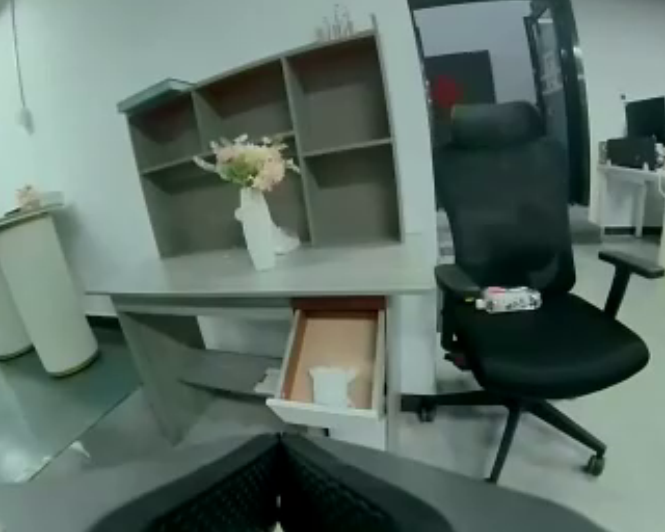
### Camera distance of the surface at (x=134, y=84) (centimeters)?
98.0 centimeters

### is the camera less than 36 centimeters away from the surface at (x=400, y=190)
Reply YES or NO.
NO

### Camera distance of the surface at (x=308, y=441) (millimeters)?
96 millimeters

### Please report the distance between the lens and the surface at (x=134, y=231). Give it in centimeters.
119.7 centimeters

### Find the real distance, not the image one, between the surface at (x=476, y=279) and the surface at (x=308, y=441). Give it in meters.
1.146 meters

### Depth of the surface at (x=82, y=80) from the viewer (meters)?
1.022 meters

